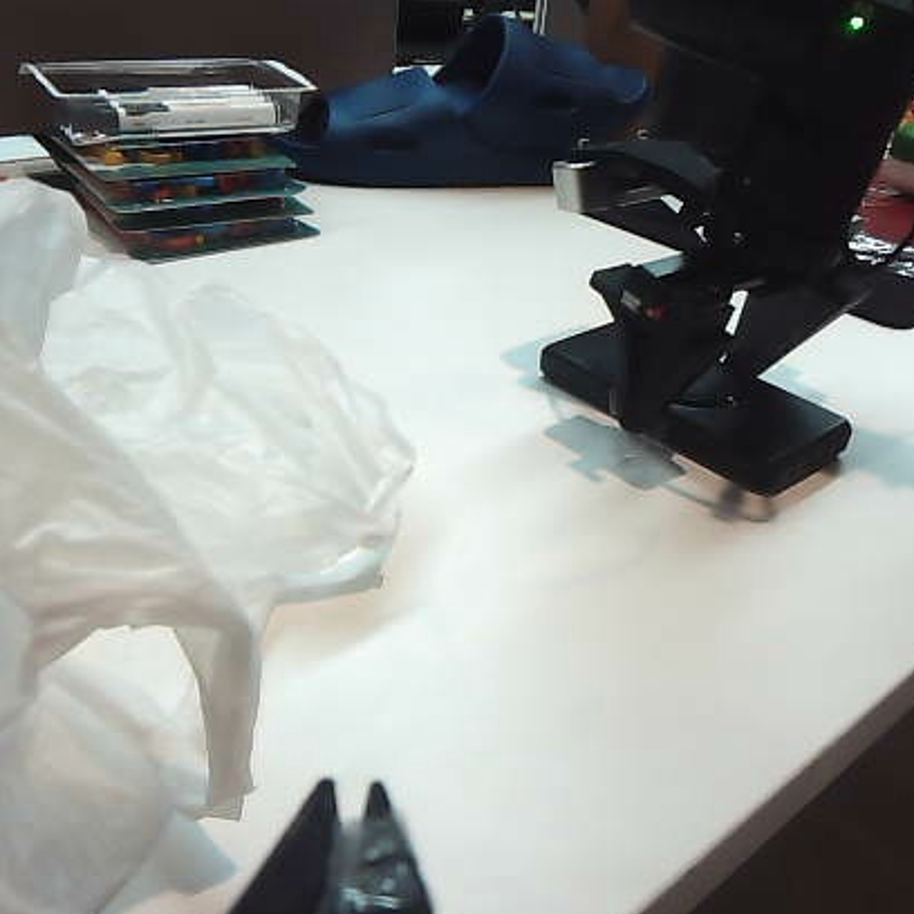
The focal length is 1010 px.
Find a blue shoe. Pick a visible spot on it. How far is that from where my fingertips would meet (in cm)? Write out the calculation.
Where the fingertips would meet: pixel (347, 820), depth ≈ 9.5 cm
Blue shoe: pixel (473, 108), depth ≈ 78.6 cm
Forward = object depth − fingertip depth = 78.6 − 9.5 = 69.1 cm
Right of the fingertips ≈ 3.0 cm
Down from the fingertips ≈ -27.3 cm
Total distance = √(forward² + right² + down²) = √(69.1² + 3.0² + (-27.3)²) = 74.4 cm
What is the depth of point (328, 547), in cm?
34.7
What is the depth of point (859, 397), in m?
0.53
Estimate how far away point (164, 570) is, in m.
0.21
